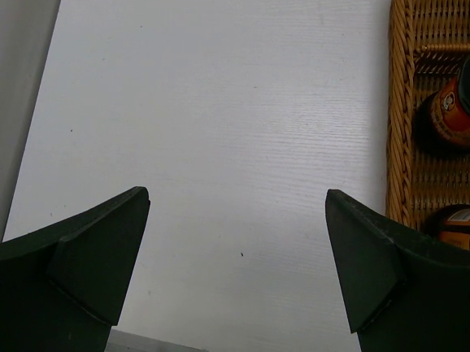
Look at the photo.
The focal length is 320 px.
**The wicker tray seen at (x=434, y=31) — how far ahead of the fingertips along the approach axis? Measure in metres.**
0.242 m ahead.

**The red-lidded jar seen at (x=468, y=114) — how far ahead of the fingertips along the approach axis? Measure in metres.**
0.086 m ahead.

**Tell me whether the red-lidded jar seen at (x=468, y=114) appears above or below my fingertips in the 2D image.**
The red-lidded jar seen at (x=468, y=114) appears above the fingertips in the 2D image.

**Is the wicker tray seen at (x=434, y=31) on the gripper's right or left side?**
Right, no doubt.

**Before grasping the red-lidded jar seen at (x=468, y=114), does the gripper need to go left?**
no

